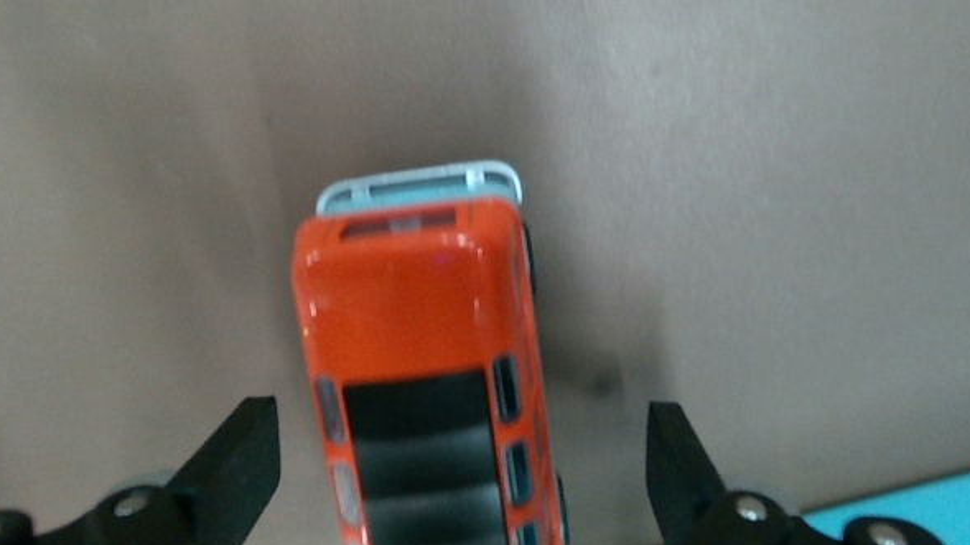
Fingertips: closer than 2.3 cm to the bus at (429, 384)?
no
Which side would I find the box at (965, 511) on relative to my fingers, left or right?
right
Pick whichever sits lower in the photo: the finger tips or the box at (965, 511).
the box at (965, 511)
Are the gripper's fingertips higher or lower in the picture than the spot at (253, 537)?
higher
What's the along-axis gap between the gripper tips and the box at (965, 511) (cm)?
0.5
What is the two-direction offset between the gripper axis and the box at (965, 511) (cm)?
13.6 right, 3.0 down
